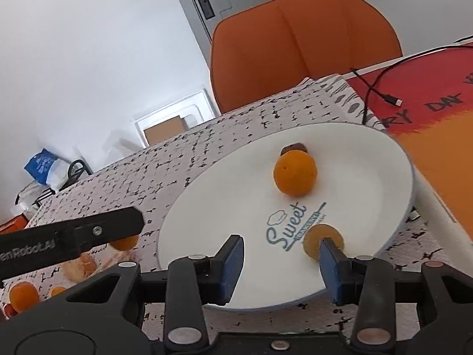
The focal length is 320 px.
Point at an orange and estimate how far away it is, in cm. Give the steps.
Position in the image: (296, 168)
Edges: (287, 194), (304, 152)
Apparent span = √((304 - 287)² + (194 - 152)²) = 45 px
True span ≈ 3.9 cm
Depth = focal length × true span / apparent span = 320 × 3.9 / 45 = 27.7 cm
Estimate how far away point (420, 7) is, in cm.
98.4
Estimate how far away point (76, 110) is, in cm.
164.9
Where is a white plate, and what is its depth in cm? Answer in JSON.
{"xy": [362, 190], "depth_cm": 25.1}
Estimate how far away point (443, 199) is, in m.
0.23
